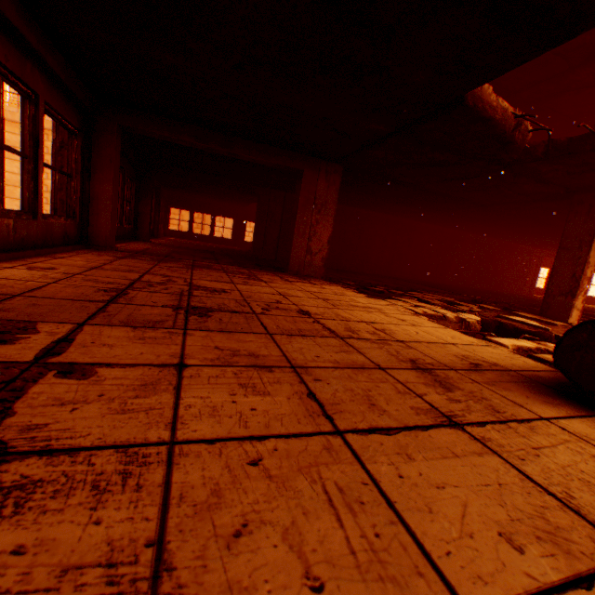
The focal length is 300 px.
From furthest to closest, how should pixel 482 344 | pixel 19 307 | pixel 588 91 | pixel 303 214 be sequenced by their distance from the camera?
pixel 588 91 → pixel 303 214 → pixel 482 344 → pixel 19 307

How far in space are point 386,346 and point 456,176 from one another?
5.95 meters

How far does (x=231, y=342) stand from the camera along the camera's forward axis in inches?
70.9

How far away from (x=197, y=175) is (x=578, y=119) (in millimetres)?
12142

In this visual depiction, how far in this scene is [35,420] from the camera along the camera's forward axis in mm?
883

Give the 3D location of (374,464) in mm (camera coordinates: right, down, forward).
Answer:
(239, 520, 926)

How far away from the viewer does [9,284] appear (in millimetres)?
2293

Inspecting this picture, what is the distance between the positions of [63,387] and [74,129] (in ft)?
19.1

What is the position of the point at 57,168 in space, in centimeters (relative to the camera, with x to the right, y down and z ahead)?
(-371, -199, 459)

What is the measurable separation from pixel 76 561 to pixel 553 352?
7.67ft

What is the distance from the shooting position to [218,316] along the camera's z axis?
2.34m

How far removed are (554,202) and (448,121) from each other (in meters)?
5.11

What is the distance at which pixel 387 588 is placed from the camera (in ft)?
1.90

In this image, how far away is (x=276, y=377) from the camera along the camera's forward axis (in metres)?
1.42

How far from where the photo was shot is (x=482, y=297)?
31.1 ft

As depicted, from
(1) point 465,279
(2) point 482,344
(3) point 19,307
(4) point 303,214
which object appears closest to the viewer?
(3) point 19,307

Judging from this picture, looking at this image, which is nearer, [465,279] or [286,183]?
[286,183]

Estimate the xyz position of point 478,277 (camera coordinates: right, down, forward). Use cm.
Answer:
(949, -105, 1562)

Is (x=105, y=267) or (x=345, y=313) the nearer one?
(x=345, y=313)

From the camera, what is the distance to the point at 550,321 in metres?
6.17

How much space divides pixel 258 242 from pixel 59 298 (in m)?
9.79

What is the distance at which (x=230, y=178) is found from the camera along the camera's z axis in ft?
34.8
